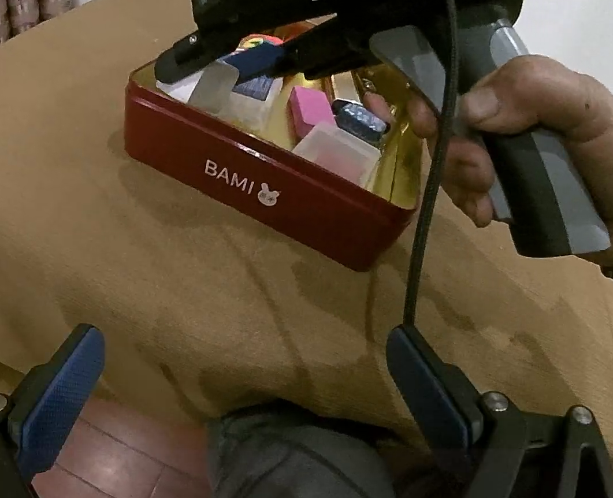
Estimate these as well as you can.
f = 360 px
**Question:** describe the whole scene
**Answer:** An open container full of small items sits on a table with a tan cover. A hand on the right holds a black and grey device with a dark cable, partly over the container. Gripper jaws show at the lower left and right, with dark grey fabric and reddish floor tiles below the table edge.

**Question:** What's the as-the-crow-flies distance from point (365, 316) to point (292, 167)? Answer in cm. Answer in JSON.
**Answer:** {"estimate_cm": 8.7}

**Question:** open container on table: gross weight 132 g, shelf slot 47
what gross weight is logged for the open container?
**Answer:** 132 g

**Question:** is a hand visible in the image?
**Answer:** Yes, on the right.

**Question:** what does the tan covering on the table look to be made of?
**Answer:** Fabric.

